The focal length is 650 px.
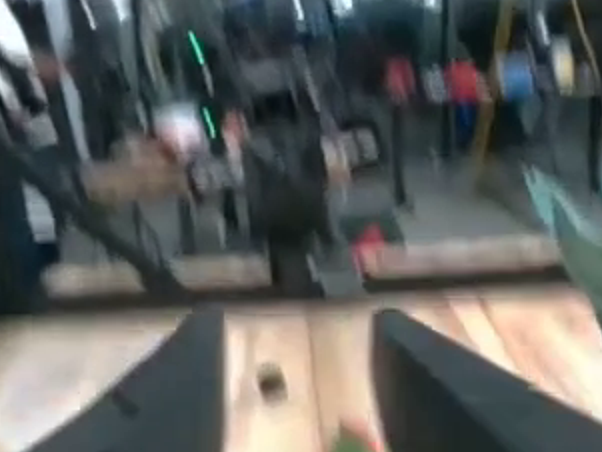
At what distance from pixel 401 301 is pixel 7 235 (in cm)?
47.2

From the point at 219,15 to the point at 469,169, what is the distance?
2086mm

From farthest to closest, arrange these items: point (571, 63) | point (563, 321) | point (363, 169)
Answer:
point (571, 63), point (563, 321), point (363, 169)

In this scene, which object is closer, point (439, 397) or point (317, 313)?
point (439, 397)

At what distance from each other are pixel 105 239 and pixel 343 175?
28.9 cm

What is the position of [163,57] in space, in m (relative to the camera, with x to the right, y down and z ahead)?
(-0.782, -0.952, 3.640)

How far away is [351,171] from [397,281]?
0.206 meters

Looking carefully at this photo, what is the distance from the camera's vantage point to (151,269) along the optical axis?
2.505 ft

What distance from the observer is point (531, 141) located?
4.658 m

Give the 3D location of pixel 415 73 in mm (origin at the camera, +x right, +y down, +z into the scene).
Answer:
(762, -1036, 4495)

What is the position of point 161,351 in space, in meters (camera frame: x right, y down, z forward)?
(-0.019, 0.017, 0.086)

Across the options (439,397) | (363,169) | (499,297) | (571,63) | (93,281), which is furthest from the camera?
(571,63)

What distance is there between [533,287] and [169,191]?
4.001 ft

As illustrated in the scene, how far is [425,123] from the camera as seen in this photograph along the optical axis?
4.626 metres

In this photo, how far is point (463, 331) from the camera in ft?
2.297

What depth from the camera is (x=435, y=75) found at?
450.9 centimetres

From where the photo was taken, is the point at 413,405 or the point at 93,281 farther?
the point at 93,281

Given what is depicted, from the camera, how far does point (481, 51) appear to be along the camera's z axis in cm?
446.4

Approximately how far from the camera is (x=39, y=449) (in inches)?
2.45

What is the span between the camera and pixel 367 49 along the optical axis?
4419 mm

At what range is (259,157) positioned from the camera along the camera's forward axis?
1.981 ft

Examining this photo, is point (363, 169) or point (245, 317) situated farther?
point (245, 317)
